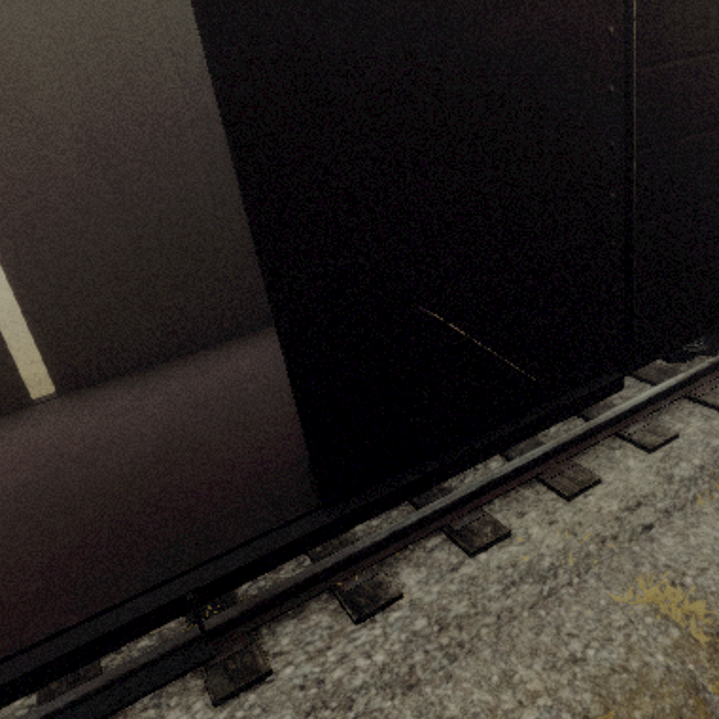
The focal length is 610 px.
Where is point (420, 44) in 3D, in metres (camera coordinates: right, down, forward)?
(0.32, -1.59, 3.03)

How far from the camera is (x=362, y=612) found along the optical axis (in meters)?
4.42

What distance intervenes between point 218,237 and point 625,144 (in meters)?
3.97

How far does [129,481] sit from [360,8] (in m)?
3.32

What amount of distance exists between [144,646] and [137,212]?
12.3ft

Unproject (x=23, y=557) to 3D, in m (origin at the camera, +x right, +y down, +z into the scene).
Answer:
(-1.98, 1.18, 3.79)

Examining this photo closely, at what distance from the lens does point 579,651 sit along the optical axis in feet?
13.0

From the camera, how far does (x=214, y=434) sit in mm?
4730

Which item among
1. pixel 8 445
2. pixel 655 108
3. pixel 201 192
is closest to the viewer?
pixel 655 108

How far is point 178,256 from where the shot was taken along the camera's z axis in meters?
6.14

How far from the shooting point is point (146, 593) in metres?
3.32

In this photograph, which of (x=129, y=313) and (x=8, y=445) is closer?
(x=8, y=445)

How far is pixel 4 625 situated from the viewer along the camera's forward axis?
10.8ft

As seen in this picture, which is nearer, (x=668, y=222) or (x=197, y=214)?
(x=668, y=222)

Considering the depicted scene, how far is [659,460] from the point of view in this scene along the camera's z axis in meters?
5.35

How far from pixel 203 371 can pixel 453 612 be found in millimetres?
3163

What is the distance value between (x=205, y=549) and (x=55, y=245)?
3.52m

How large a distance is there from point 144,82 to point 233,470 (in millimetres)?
3669

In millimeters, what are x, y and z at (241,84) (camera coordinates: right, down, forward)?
(-514, -1220, 2719)

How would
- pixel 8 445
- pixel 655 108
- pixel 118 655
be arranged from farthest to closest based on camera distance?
pixel 8 445, pixel 118 655, pixel 655 108

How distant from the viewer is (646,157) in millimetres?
4001

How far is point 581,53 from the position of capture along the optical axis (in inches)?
137

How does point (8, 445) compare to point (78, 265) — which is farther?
point (78, 265)
